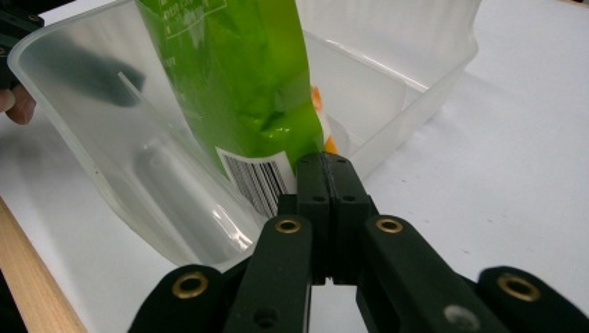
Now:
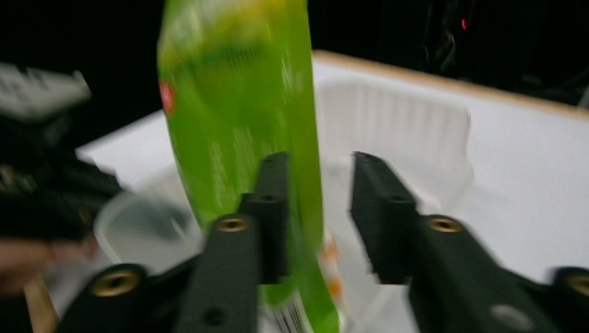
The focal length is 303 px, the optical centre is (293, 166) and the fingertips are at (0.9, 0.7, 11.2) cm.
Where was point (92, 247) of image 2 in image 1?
[20, 102]
